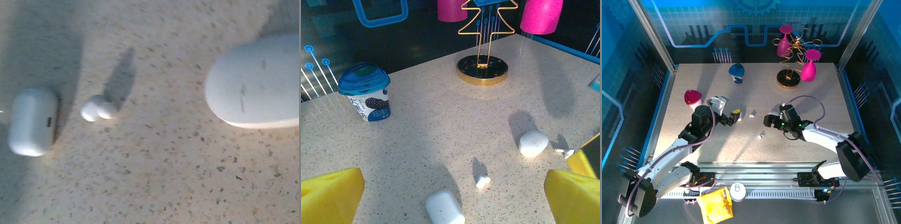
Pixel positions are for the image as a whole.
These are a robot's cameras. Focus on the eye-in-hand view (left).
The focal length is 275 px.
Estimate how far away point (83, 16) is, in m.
0.235
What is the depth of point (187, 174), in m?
0.168
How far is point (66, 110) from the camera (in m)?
0.233
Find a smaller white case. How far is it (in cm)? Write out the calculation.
Location: (33, 121)
Opposite edges: (29, 155), (37, 87)
Size in pixels = √((37 − 29)² + (155 − 87)²) = 68 px
Physical size ≈ 5.7 cm
Depth = focal length × physical size / size in pixels = 275 × 5.7 / 68 = 23.1 cm
